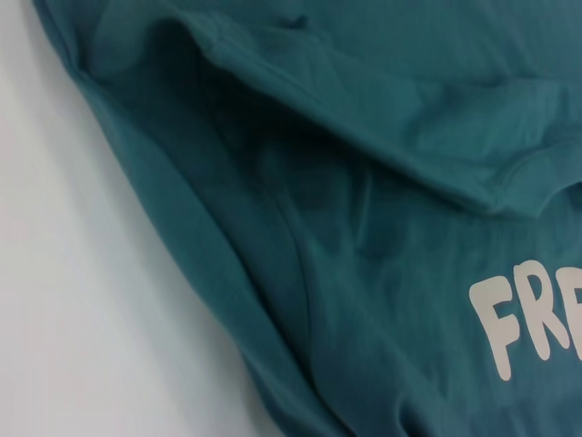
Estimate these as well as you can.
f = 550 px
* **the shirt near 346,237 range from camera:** 9.3 in
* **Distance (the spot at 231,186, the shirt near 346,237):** 2.2 in
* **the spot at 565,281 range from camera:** 12.4 in
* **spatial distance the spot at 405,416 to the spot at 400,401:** 0.3 in
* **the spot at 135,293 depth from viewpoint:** 7.3 in
